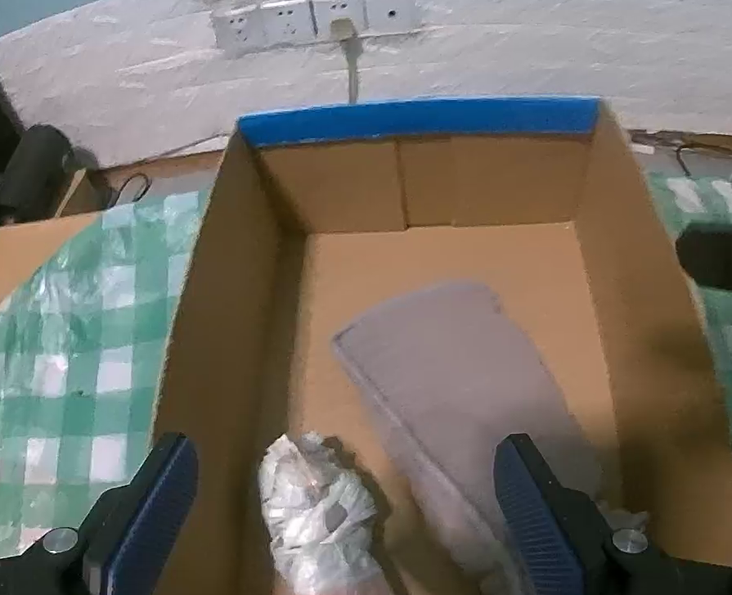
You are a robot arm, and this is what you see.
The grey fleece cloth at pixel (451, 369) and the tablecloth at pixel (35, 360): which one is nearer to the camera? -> the grey fleece cloth
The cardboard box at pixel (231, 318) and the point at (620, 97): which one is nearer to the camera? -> the cardboard box at pixel (231, 318)
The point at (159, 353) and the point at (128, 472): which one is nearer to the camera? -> the point at (128, 472)
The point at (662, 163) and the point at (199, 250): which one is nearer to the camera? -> the point at (199, 250)
